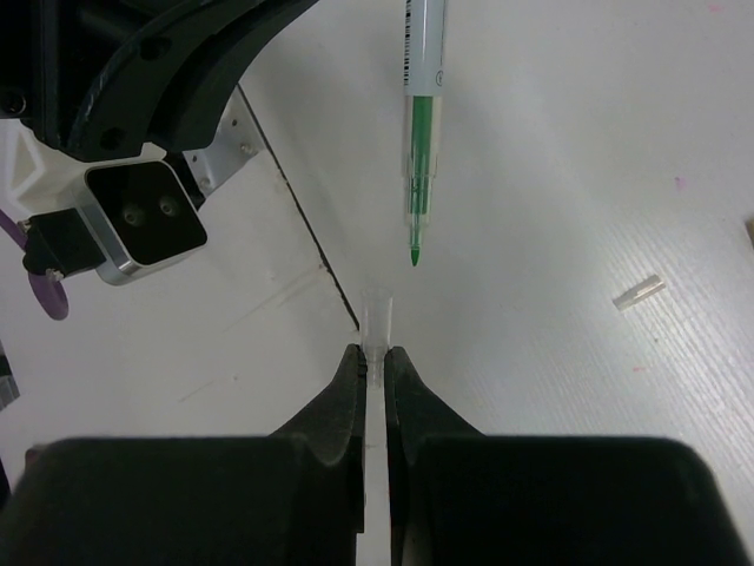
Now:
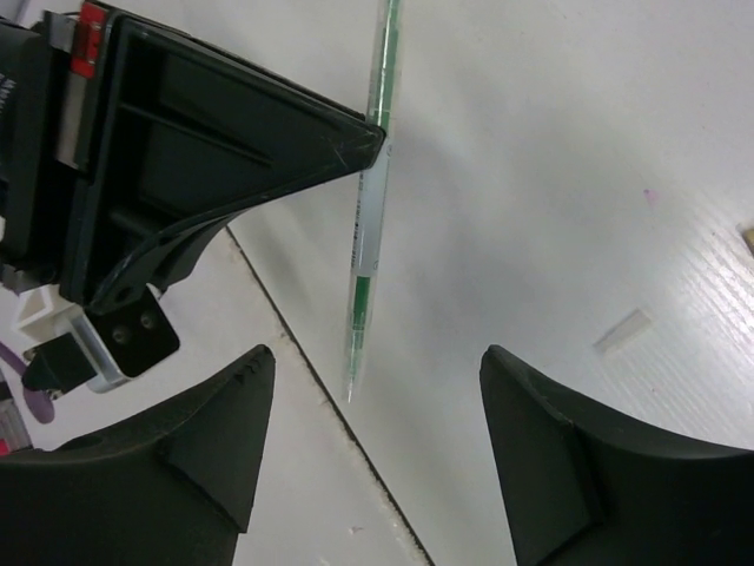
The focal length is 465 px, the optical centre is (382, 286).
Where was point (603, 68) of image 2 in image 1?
[659, 75]
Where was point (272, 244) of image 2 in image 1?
[323, 181]
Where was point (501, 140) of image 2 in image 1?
[562, 120]
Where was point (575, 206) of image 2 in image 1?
[616, 184]
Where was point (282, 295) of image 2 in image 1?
[325, 230]
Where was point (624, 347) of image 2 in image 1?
[638, 303]
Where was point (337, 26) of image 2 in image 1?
out of view
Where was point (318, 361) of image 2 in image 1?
[354, 294]
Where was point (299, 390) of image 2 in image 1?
[330, 319]
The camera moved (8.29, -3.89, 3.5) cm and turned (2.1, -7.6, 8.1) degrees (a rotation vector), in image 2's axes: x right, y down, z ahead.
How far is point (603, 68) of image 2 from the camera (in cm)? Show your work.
Match in image 1: (659, 75)
Lens distortion: small
Without the rotation = (659, 75) rotated by (-2.1, 7.6, -8.1) degrees = (709, 34)
Shift in x = 709 - 603 = 106 px
Pixels from centre = 709 - 382 = 327 px
Depth = (focal length · move right - pixels from centre · move ahead) / shift = (465 · 8.29 - 327 · 3.5) / 106 = (3854.85 - 1144.5) / 106 = 2710.35 / 106 = 25.6 cm
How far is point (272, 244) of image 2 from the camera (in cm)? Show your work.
Match in image 1: (323, 181)
Lens distortion: small
Without the rotation = (323, 181) rotated by (-2.1, 7.6, -8.1) degrees = (372, 205)
Shift in x = 372 - 272 = 100 px
Pixels from centre = 372 - 382 = -10 px
Depth = (focal length · move right - pixels from centre · move ahead) / shift = (465 · 8.29 - (-10) · 3.5) / 100 = (3854.85 - (-35)) / 100 = 3889.85 / 100 = 38.9 cm
